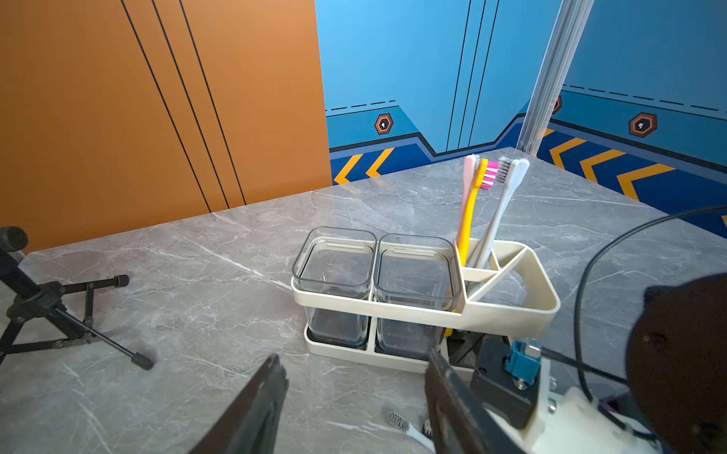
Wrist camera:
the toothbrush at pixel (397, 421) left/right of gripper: Right
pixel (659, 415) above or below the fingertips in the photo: Below
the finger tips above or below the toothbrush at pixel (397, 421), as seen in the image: Above
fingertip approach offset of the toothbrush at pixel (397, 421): 7.1 centimetres
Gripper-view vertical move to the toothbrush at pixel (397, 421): Down
